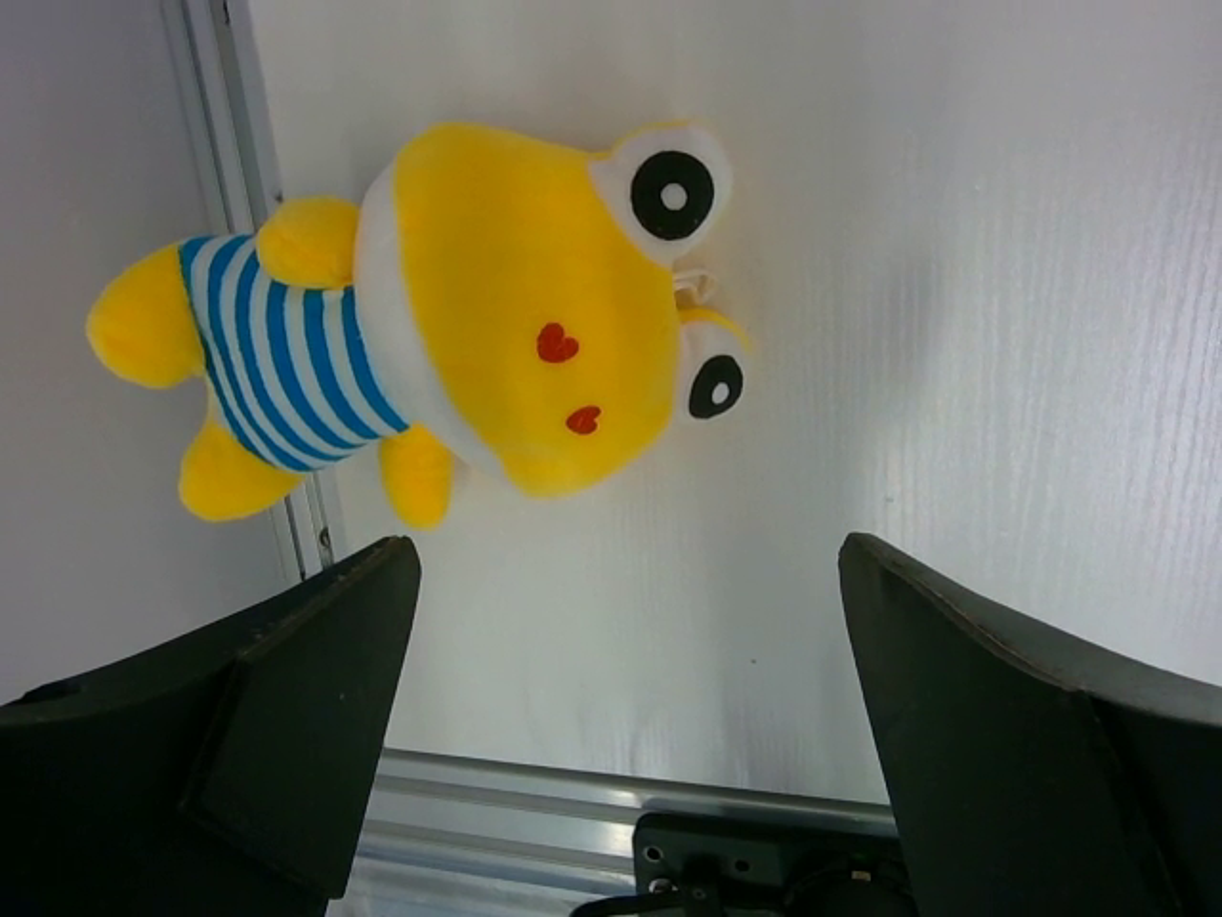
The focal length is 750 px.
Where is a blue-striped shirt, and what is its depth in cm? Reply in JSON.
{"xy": [302, 402], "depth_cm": 24.2}
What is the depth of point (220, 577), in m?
0.372
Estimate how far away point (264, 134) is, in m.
0.288
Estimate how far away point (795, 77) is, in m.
0.236
